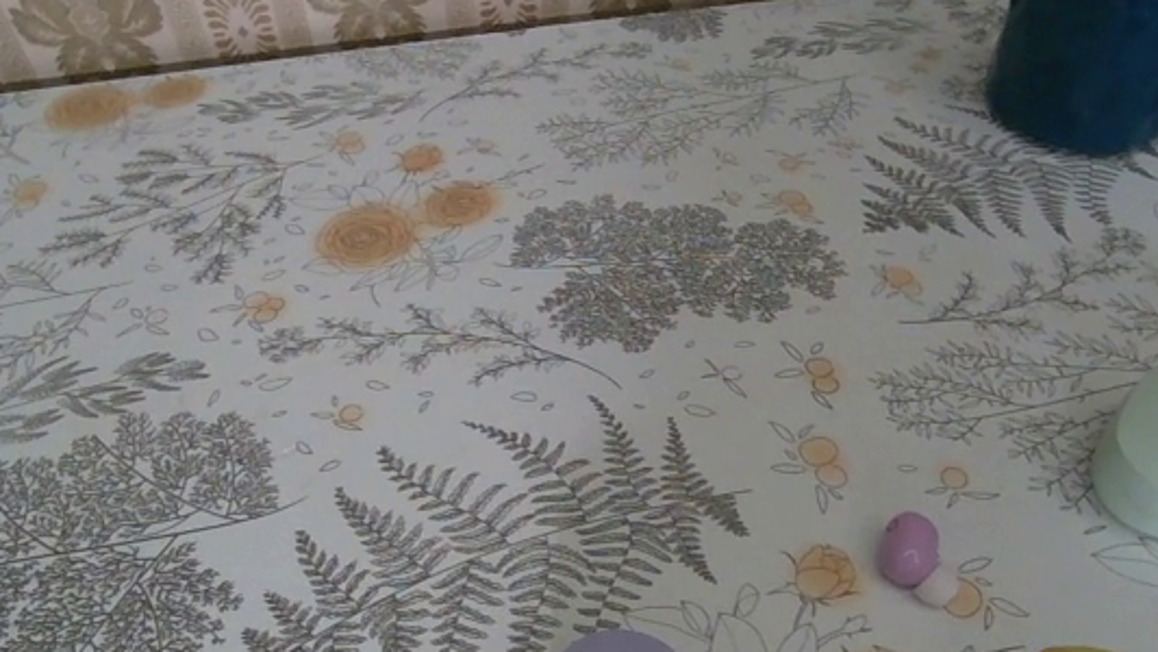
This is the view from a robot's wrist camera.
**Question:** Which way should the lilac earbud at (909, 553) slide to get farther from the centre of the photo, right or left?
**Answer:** Right

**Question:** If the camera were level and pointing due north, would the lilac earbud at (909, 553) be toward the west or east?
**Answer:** East

